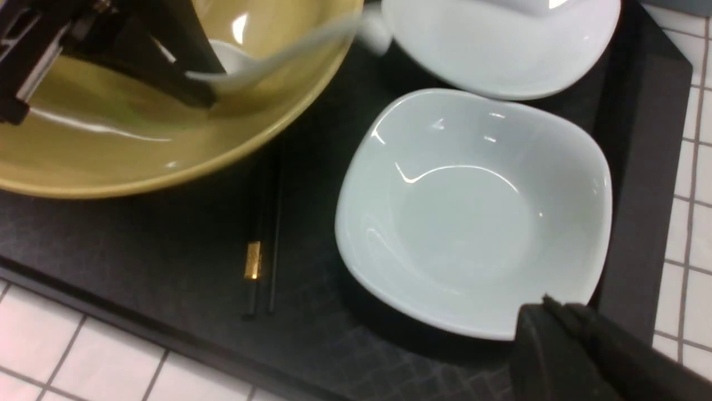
The Euclidean distance from the black chopsticks located at column 262, row 250 to the point at column 226, row 272 measures 2cm.
The Euclidean distance from the point at column 222, row 235 to the point at column 351, row 67 measures 13cm.
The Euclidean distance from the point at column 688, row 309 to the point at column 301, row 90 measures 22cm.
The Euclidean distance from the point at column 606, row 81 to the point at column 273, row 42 measures 20cm.
The point at column 606, row 81 lies at roughly 30cm from the camera.
Measured from the camera, the black chopsticks located at column 262, row 250 is 27cm away.
From the lens, the point at column 226, row 272 is about 26cm away.
